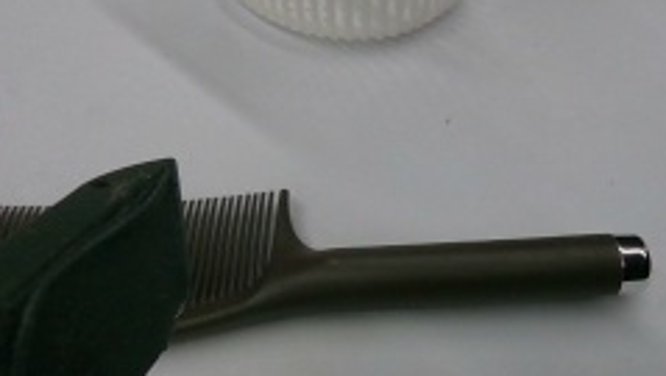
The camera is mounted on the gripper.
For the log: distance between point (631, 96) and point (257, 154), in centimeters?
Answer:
Roughly 15.3 centimeters.
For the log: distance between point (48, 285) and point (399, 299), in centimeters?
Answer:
Roughly 12.9 centimeters.
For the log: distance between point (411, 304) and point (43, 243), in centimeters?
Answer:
Roughly 13.4 centimeters.
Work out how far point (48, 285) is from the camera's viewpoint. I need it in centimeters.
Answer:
Roughly 6.2 centimeters.
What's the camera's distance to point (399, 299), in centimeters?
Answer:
Roughly 18.0 centimeters.
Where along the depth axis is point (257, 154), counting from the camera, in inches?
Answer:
Roughly 9.0 inches.
